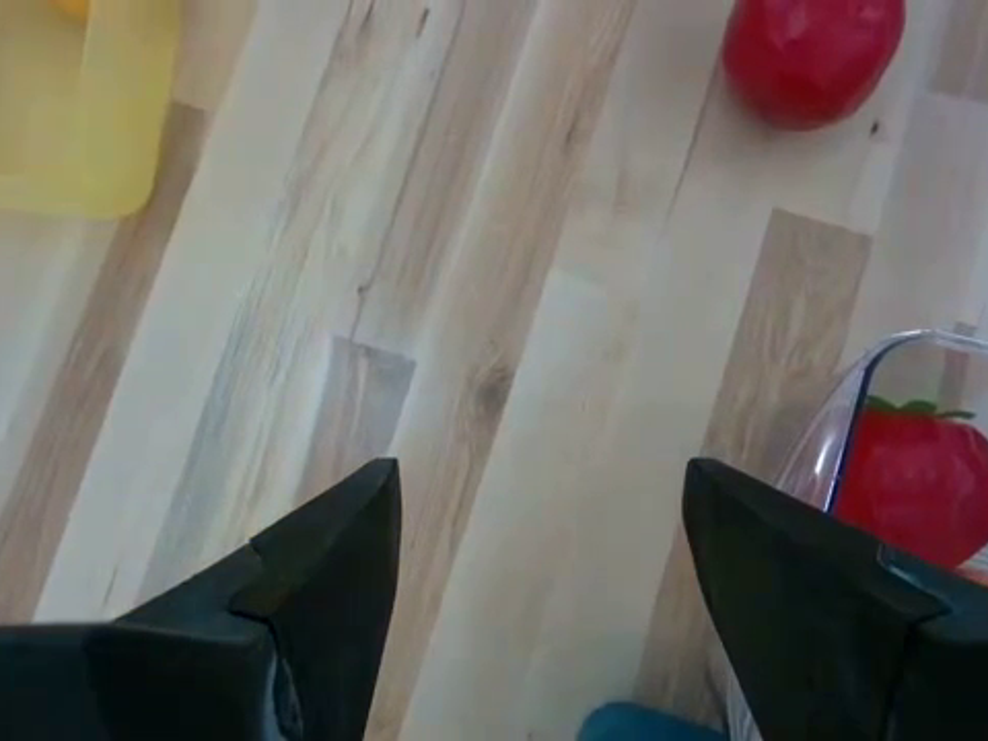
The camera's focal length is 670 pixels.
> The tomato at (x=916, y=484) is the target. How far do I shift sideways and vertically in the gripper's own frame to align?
right 5.4 in, then down 2.1 in
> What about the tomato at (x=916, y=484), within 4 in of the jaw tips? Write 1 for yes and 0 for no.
0
